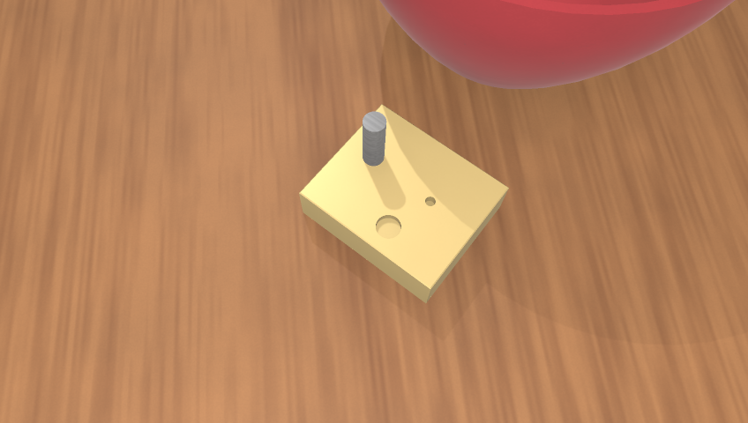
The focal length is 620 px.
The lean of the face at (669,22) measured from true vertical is 6 deg.
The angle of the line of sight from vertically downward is 24 deg.
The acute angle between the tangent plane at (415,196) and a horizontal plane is 0 deg.
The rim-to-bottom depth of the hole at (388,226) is 0.3 cm.
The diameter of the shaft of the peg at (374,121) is 1.0 cm.
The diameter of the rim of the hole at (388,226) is 1.1 cm.
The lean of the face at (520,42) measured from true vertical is 14 deg.
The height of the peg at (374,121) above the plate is 2.9 cm.
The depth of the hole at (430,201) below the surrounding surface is 0.4 cm.
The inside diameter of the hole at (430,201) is 0.5 cm.
